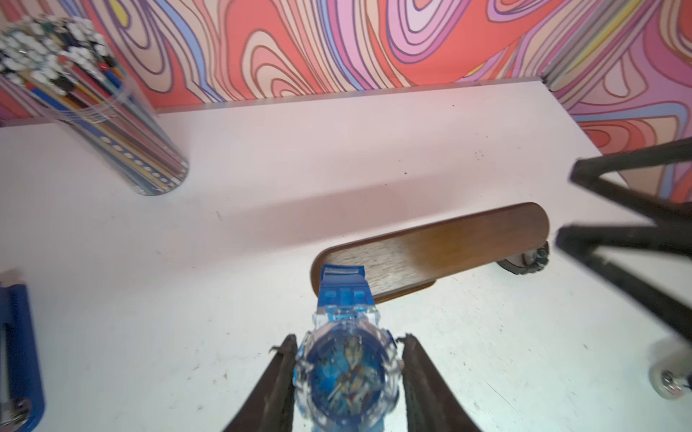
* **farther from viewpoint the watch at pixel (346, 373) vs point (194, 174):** point (194, 174)
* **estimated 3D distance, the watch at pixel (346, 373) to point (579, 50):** 905mm
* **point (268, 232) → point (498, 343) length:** 361mm
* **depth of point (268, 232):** 362mm
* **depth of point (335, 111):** 489mm
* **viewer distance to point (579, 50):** 612mm
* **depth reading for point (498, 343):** 339mm
